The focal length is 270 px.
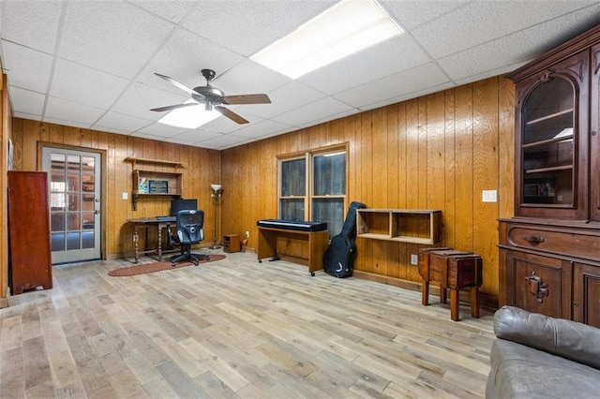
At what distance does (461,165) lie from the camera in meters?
3.15

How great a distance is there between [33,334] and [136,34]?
8.66 feet

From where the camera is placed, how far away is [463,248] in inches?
124

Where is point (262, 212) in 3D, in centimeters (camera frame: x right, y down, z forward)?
(-81, 27, 577)

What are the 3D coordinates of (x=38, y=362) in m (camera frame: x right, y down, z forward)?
(-1.82, 1.14, 1.89)

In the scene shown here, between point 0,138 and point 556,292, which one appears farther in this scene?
point 0,138

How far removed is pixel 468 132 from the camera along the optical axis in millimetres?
3102

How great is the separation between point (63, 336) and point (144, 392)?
125cm

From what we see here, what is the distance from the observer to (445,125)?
129 inches

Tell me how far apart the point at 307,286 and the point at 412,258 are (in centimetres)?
143

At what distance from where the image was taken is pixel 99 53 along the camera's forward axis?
2.46 meters

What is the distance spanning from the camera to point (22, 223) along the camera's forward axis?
3418 mm

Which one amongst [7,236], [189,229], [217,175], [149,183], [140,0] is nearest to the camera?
[140,0]

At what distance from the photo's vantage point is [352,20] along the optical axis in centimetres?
208

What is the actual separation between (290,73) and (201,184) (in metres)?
4.50

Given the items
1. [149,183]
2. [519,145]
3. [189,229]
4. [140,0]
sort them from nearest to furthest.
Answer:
[140,0]
[519,145]
[189,229]
[149,183]

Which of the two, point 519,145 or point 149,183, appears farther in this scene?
point 149,183

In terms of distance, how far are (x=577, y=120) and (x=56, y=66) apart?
15.0 ft

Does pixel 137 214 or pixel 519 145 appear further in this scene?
pixel 137 214

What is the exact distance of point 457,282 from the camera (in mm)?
2559

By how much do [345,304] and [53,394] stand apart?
238 cm

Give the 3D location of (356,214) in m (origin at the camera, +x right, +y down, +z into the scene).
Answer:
(0.81, 0.22, 3.90)

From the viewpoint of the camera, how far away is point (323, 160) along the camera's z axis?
4781mm
